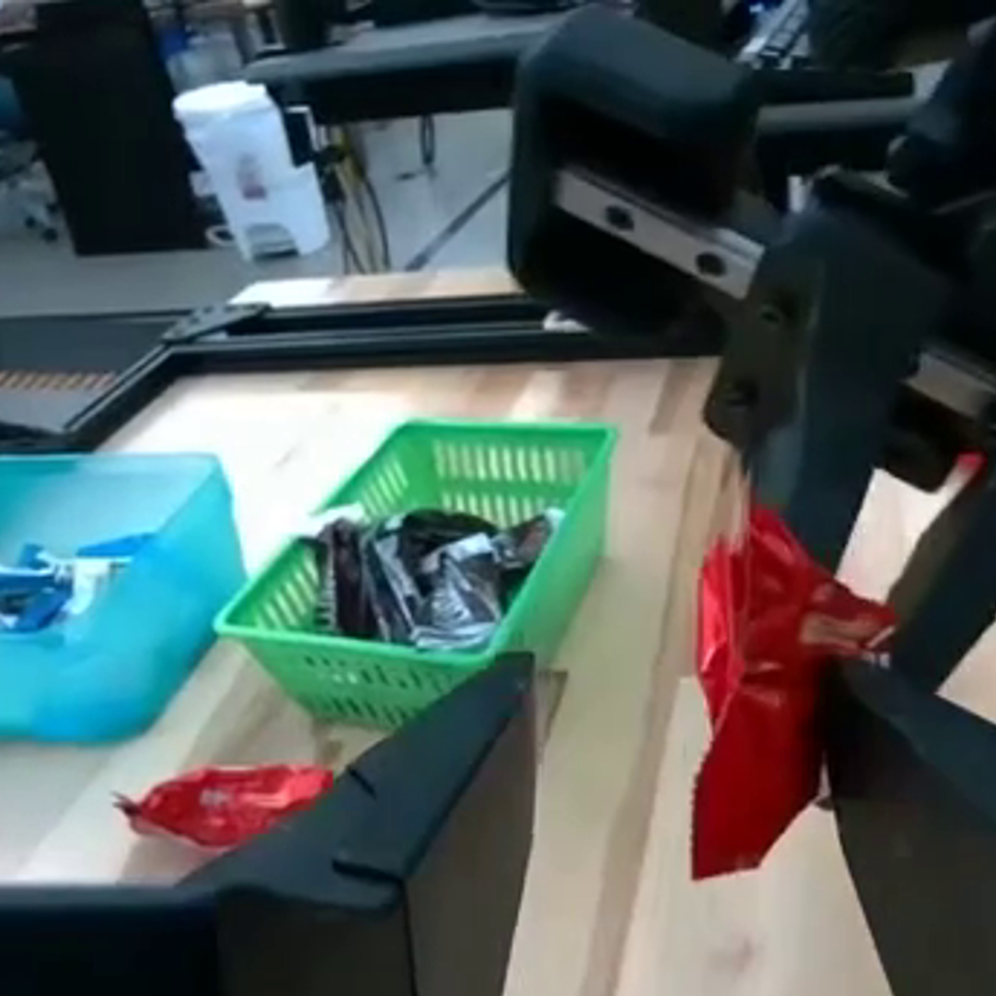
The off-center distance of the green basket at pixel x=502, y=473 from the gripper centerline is 5.5 cm left.
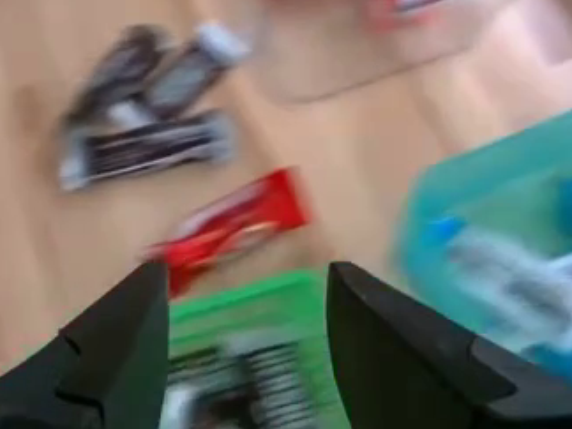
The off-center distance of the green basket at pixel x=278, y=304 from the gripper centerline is 1.8 cm right.
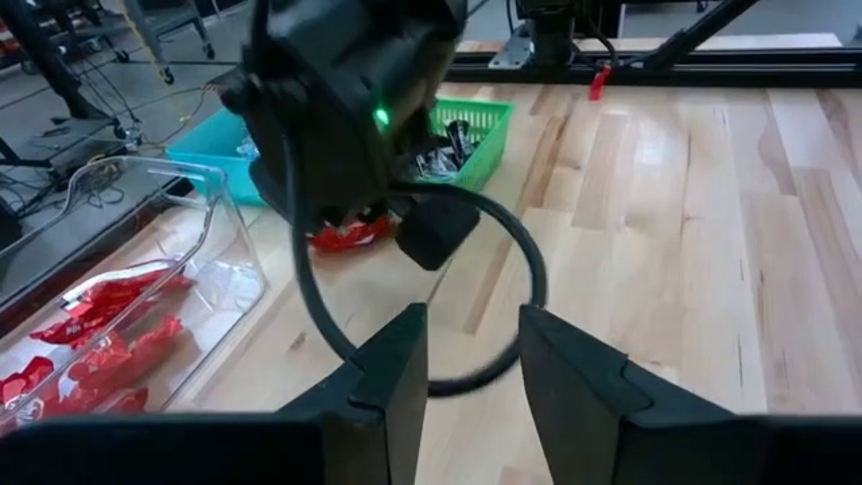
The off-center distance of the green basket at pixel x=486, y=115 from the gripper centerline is 4.4 cm right.
